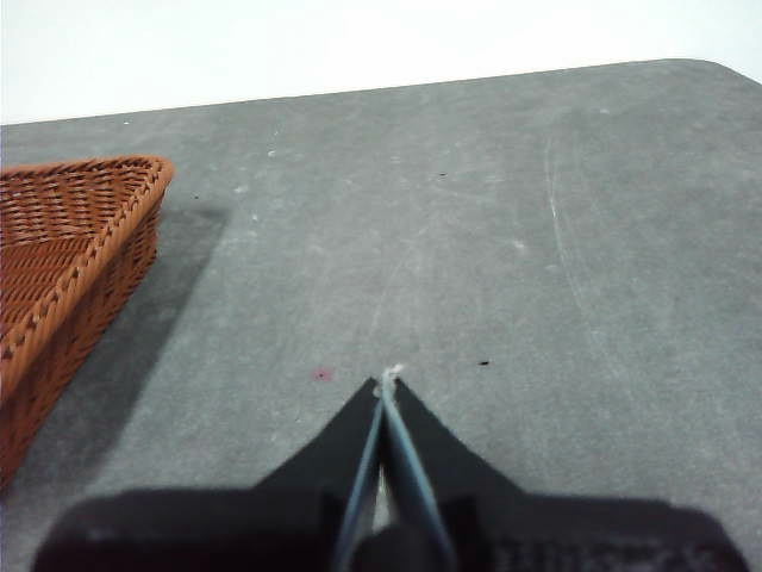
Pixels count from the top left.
Operator: I need to center on the basket near x=72, y=238. Shift left or right?
Robot: left
Operator: How far ahead of your fingertips is the basket near x=72, y=238, counting only the way the gripper faces, in meters?
Robot: 0.289m
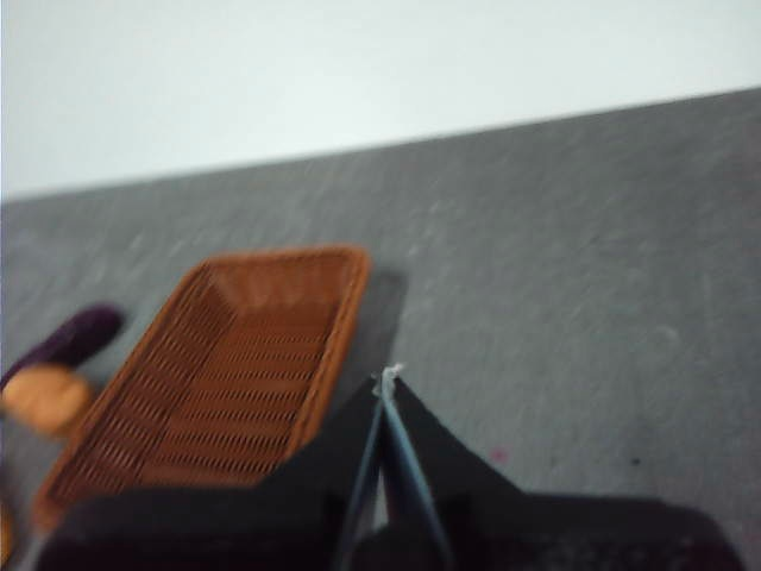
Operator: I need to center on the basket near x=226, y=374. Shift left or right?
Robot: left
Operator: How far ahead of your fingertips is the basket near x=226, y=374, counting only the way the gripper faces, in meters?
Robot: 0.315m
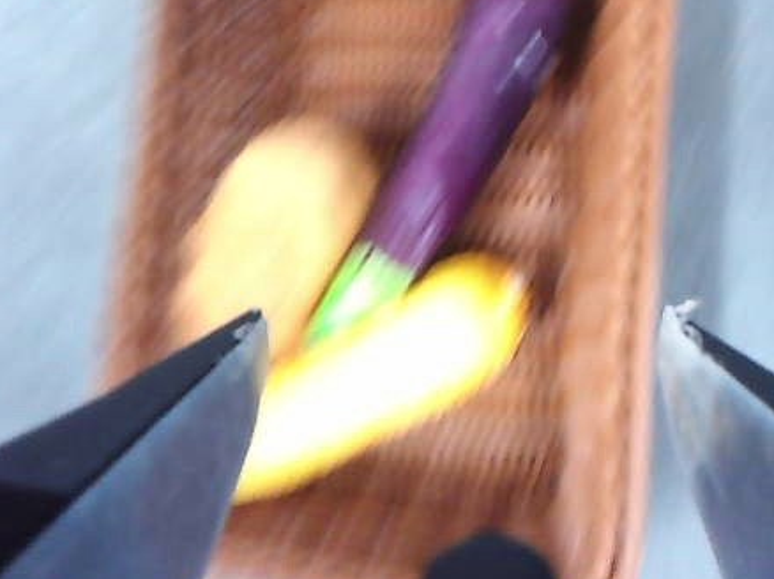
Operator: I need to center on the yellow corn cob near x=377, y=373. Shift left or right?
Robot: left
Operator: How far ahead of your fingertips is the purple eggplant near x=483, y=99, counting only the way the gripper faces, in meters?
Robot: 0.147m
